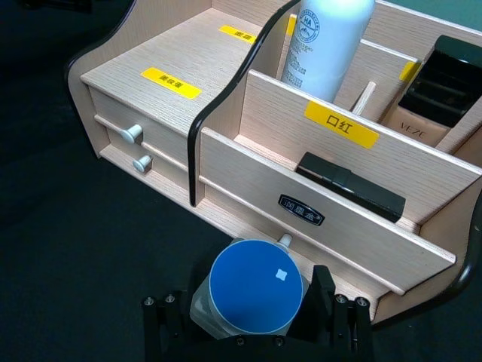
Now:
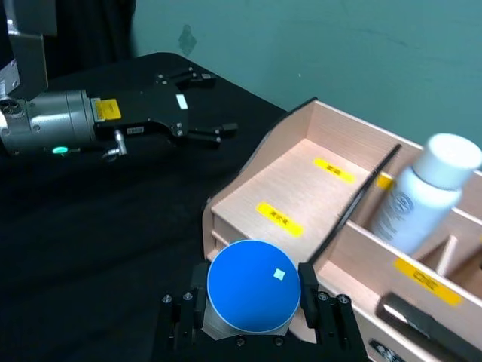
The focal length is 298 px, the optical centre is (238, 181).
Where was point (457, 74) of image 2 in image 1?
out of view
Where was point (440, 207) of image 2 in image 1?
[353, 17]
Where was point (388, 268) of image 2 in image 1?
[300, 120]
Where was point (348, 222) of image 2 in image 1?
[251, 71]
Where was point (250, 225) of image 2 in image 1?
[132, 91]
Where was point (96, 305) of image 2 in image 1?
out of view
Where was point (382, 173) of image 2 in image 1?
[290, 15]
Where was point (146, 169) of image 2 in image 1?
[21, 69]
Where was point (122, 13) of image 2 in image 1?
out of view
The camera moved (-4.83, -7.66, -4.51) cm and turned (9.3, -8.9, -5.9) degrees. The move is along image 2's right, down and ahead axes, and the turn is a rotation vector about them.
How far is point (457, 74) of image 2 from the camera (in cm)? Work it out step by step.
Match in image 1: out of view, so can't triangulate
Estimated depth ≈ 37.8 cm
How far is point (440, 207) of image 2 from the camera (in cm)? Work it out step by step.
Match in image 1: (353, 17)
Lens distortion: small
Without the rotation = (353, 17) rotated by (-9.3, 8.9, 5.9) degrees = (414, 80)
Shift in y = 80 - 207 = -127 px
Pixels from centre = 80 - 181 = -101 px
Depth = (focal length · move down - pixels from centre · move ahead) / shift = (298 · (-7.66) - (-101) · (-4.51)) / (-127) = (-2282.68 - 455.51) / (-127) = -2738.19 / (-127) = 21.6 cm
